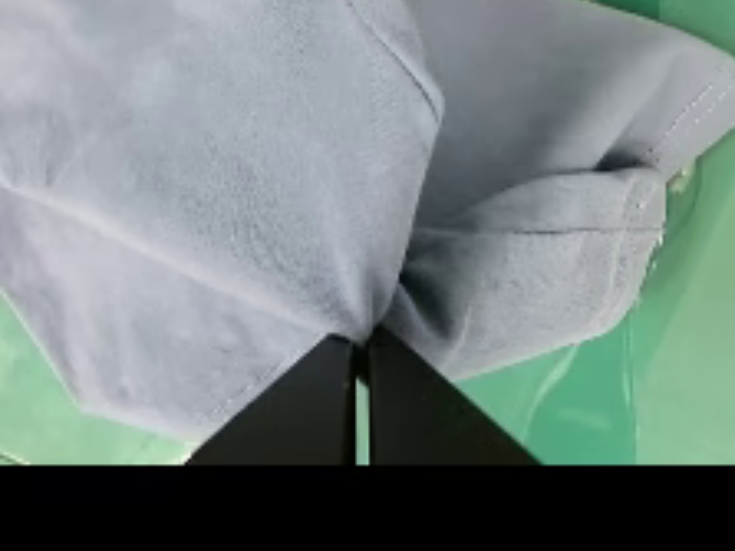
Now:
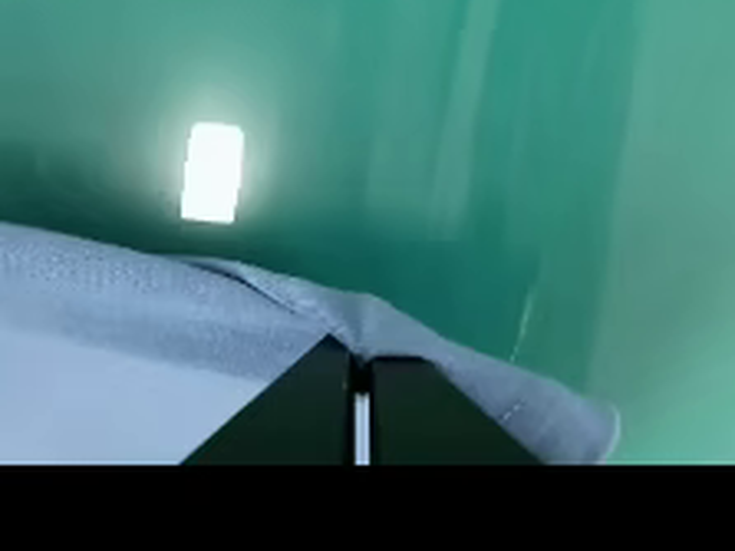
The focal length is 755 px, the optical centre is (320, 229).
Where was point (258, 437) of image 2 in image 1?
on the gripper
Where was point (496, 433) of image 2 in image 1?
on the gripper
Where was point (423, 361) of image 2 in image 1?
on the gripper
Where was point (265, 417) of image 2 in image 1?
on the gripper
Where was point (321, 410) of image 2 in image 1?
on the gripper
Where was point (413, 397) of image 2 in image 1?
on the gripper
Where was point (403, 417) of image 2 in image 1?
on the gripper
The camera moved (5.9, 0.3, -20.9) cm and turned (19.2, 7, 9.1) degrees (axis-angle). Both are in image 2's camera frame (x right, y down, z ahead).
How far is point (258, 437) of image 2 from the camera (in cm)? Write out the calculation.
Same point in image 1: it moves with the camera, so can't triangulate
Depth by eye: about 11.2 cm
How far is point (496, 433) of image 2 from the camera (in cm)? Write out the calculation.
Same point in image 1: it moves with the camera, so can't triangulate
Depth by eye: about 11.4 cm
